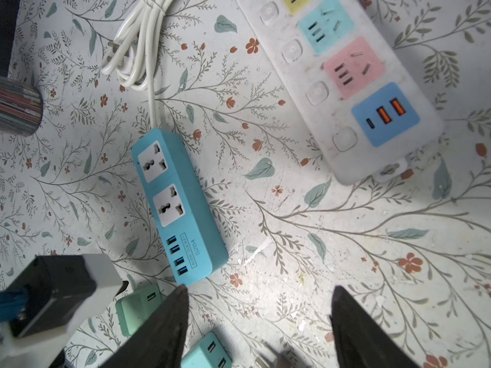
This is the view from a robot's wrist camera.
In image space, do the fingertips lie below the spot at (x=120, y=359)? No.
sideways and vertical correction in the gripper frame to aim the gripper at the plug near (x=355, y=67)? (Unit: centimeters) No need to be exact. Right: 8 centimeters and up: 9 centimeters.
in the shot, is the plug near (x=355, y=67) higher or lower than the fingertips Higher.
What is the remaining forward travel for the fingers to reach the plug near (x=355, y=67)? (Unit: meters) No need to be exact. 0.12 meters.
